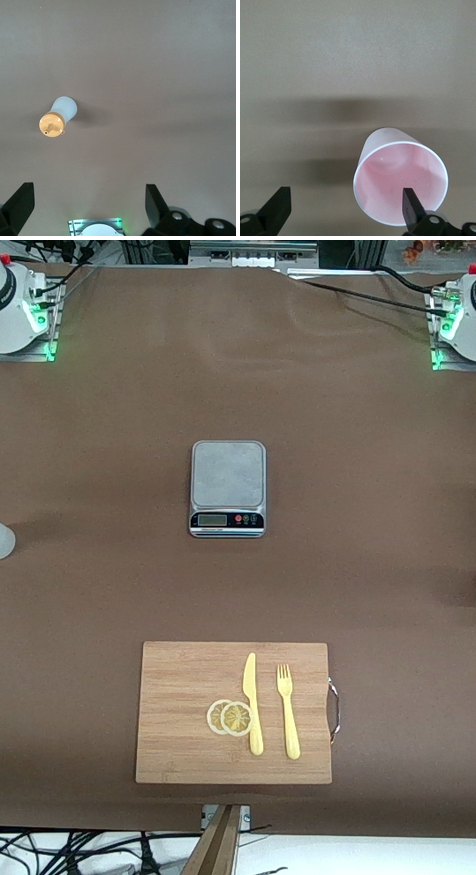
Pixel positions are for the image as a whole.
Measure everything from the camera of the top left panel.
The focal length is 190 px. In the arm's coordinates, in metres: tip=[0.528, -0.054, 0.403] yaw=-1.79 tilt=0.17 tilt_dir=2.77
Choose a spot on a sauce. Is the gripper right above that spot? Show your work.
Sauce: at (57, 117)
Where the gripper would land: (102, 100)
Error right in the picture ≈ -0.092 m
Error up in the picture ≈ -0.007 m
Picture right, in the arm's axes = (cos(yaw), sin(yaw)) = (cos(-1.79), sin(-1.79)) = (-0.217, -0.976)
Picture up, in the arm's axes = (-sin(yaw), cos(yaw)) = (0.976, -0.217)
Move = error right · picture right + error up · picture up = -0.092 · (-0.217, -0.976) + (-0.007) · (0.976, -0.217) = (0.013, 0.091) m
New position = tip + move = (0.528, -0.054) + (0.013, 0.091) = (0.541, 0.037) m
Distance to move = √(0.013² + 0.091²) = 0.092 m
Lined up (within 0.02 m)? 0.092 ≥ 0.02, so no
